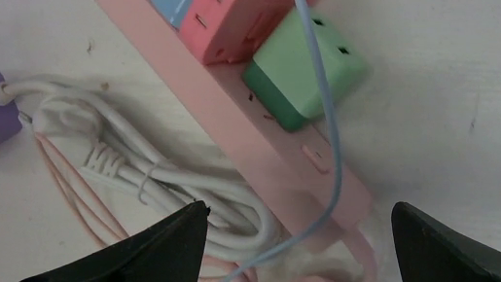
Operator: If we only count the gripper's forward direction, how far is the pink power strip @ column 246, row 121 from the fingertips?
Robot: 1.8 inches.
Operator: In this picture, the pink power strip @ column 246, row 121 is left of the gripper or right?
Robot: Left.
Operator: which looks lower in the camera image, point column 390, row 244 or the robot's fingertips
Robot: Point column 390, row 244.
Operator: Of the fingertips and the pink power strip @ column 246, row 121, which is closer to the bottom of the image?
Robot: The fingertips.
